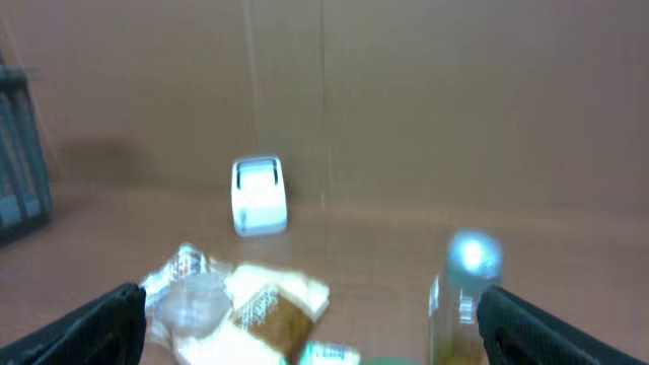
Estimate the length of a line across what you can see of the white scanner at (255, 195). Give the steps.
True size ≈ 8.7 cm
Edges: (232, 198), (284, 192)
Apparent size = √((284 − 232)² + (198 − 192)²) = 52 px
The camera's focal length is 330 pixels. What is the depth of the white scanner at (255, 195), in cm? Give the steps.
Distance from the camera = focal length × true size ÷ apparent size = 330 × 8.7 ÷ 52 = 55.2 cm
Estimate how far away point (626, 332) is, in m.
0.316
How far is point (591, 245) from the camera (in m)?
0.449
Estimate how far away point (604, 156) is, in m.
0.503
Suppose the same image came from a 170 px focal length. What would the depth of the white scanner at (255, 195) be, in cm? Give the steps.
Distance from the camera = focal length × true size ÷ apparent size = 170 × 8.7 ÷ 52 = 28.4 cm
